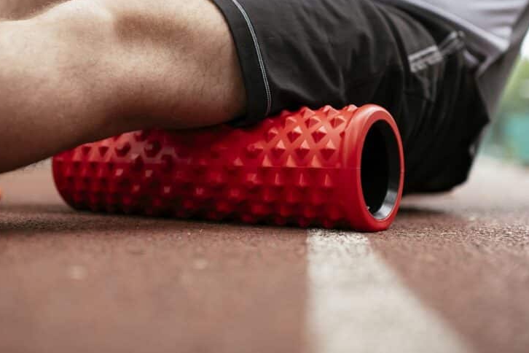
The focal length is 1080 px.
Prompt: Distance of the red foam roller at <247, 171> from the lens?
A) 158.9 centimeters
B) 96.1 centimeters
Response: B

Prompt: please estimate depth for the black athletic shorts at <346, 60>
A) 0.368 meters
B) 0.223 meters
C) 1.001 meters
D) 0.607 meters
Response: C

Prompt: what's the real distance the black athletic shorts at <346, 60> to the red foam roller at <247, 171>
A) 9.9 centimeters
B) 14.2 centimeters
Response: B

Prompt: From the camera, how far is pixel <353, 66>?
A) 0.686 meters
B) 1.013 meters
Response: B

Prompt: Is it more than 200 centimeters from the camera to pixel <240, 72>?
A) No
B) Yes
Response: A

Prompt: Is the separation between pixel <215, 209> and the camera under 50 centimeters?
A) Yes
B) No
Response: B

